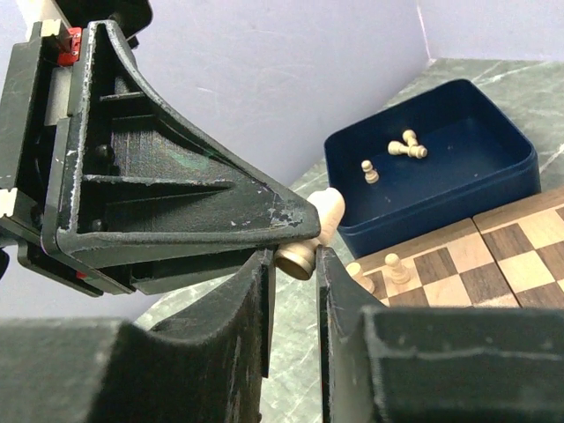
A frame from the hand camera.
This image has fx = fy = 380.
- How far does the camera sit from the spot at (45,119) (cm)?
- 13.9 centimeters.
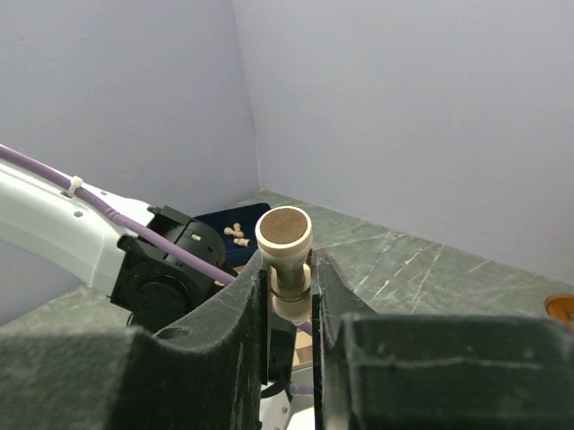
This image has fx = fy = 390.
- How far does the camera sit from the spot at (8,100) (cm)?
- 68.0 centimeters.
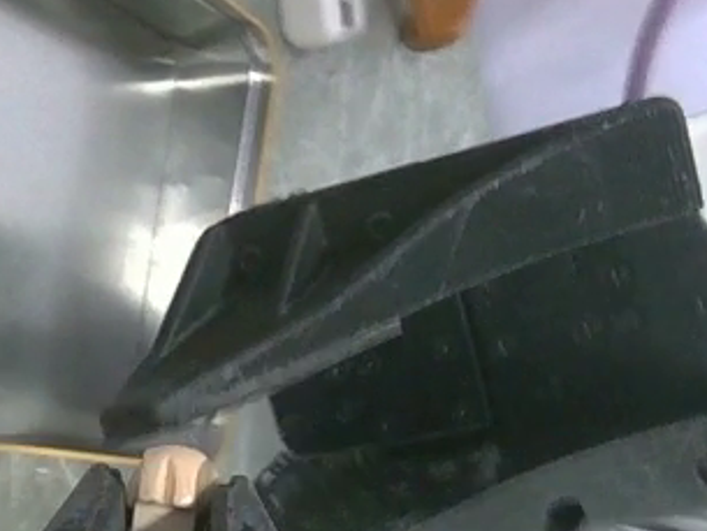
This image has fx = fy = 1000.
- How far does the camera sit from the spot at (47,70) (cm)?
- 37.7 centimeters.
